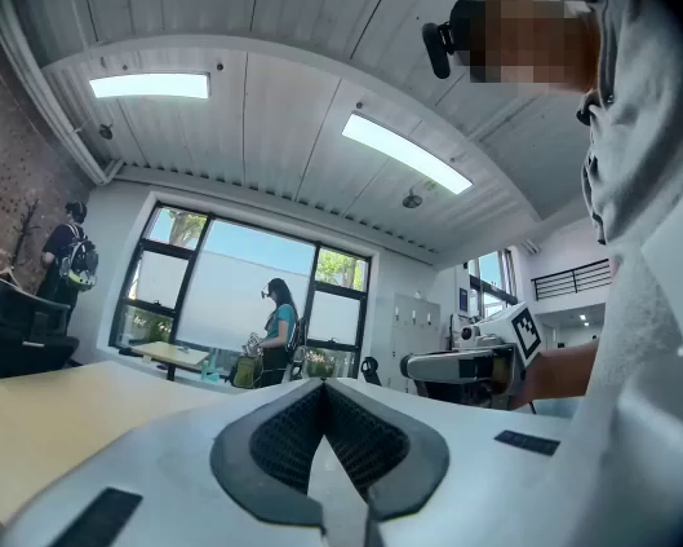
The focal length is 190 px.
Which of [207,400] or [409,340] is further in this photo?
[409,340]

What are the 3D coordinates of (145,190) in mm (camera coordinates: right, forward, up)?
(-2285, 1555, 1040)

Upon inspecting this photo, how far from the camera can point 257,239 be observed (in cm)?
240.6

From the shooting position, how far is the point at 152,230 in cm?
176.3

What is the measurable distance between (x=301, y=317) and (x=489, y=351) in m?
2.414

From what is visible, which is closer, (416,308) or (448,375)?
(448,375)

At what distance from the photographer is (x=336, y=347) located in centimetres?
255.6

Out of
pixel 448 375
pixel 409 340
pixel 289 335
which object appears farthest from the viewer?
pixel 409 340

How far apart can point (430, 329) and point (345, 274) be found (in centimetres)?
139.5

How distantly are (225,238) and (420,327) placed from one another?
9.015 feet

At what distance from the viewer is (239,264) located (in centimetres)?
224.1

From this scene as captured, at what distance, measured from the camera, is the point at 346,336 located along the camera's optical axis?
265.4cm

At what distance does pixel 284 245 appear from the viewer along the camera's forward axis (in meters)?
2.554

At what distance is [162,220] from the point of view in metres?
1.835

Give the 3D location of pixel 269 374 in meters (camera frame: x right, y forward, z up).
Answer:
(-0.625, 1.516, -0.894)

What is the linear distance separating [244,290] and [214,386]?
1.160 meters

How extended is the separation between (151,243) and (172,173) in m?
0.895

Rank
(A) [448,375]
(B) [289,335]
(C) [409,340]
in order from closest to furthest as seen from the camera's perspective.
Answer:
(A) [448,375] → (B) [289,335] → (C) [409,340]

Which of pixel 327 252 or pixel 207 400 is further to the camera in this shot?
pixel 327 252

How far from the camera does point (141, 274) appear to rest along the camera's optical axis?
1646mm

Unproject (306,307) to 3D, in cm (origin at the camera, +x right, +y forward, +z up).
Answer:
(-45.0, 248.0, -43.9)

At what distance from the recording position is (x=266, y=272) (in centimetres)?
237.6

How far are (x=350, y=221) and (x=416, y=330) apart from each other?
65.00 inches
